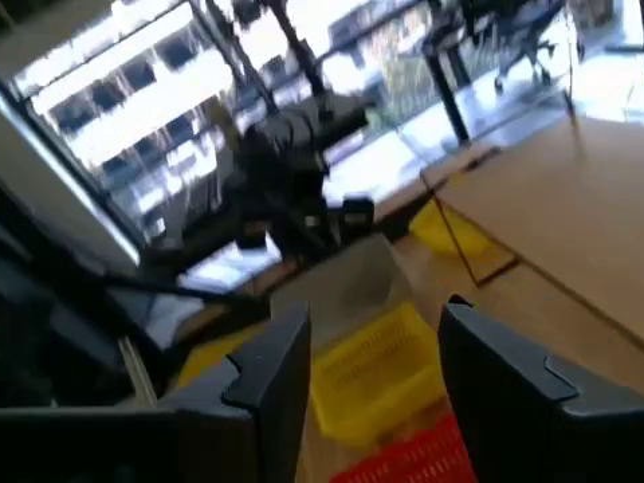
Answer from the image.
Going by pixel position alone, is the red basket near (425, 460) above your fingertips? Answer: no
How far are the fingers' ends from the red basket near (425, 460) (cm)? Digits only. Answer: 34.3
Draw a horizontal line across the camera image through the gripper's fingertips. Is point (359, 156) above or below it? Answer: above
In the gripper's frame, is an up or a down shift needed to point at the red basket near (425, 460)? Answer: down
